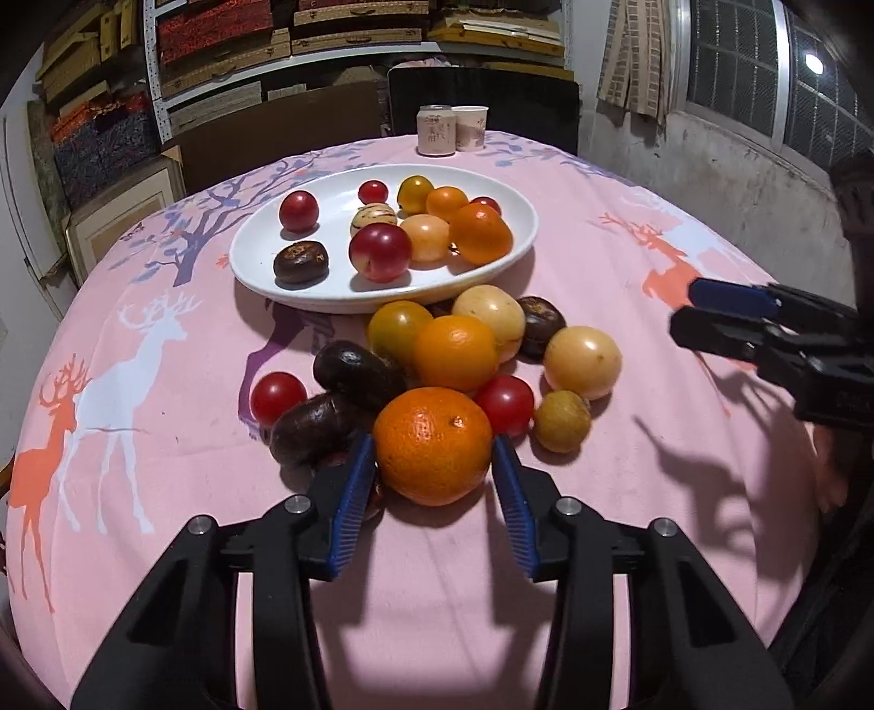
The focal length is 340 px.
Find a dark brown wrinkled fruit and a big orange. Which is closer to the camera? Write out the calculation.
Dark brown wrinkled fruit: pixel (544, 319), depth ~ 17.9 cm
Big orange: pixel (432, 437), depth ~ 11.1 cm
Depths: 11.1 < 17.9
Closer: big orange
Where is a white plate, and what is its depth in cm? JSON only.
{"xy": [262, 237], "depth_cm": 26.3}
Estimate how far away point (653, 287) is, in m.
0.222
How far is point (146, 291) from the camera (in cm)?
25.4
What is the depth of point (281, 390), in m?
0.142
